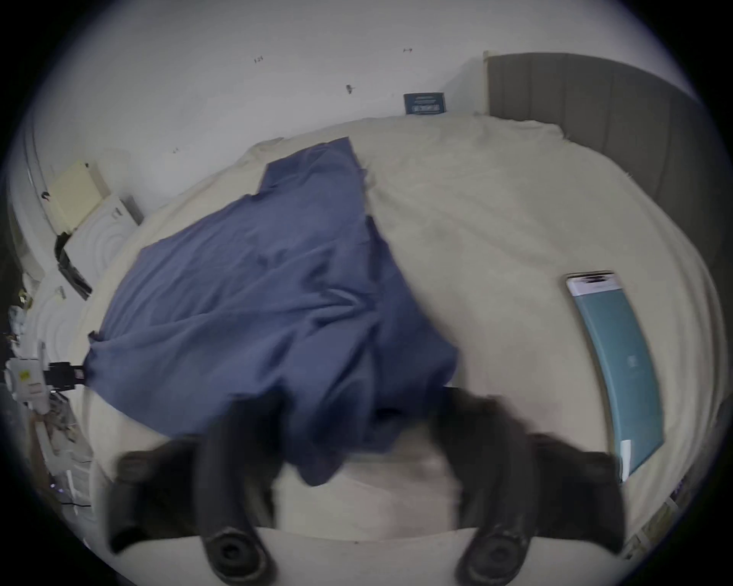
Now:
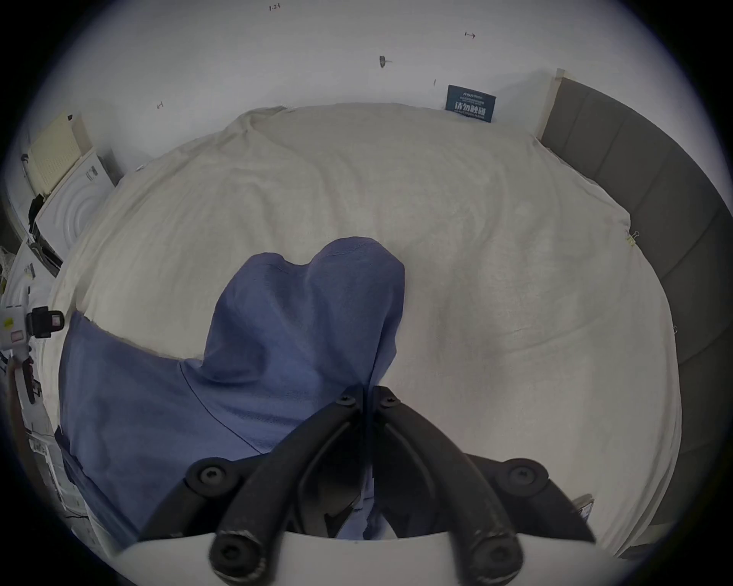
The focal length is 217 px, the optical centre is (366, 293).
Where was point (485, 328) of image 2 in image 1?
[422, 174]
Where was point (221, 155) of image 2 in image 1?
[243, 170]
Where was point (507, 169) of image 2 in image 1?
[446, 129]
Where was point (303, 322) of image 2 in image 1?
[315, 178]
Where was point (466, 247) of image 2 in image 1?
[408, 156]
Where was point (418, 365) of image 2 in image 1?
[382, 190]
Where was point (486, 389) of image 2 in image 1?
[430, 192]
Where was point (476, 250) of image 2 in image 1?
[415, 155]
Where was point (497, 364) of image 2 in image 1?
[434, 183]
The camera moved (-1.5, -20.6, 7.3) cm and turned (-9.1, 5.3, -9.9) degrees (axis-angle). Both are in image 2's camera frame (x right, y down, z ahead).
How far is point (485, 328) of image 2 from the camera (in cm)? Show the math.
In image 1: (422, 174)
Lens distortion: too large to triangulate
Depth ≈ 15.5 cm
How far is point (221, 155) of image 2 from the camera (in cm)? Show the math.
In image 1: (243, 170)
Lens distortion: too large to triangulate
Depth ≈ 35.6 cm
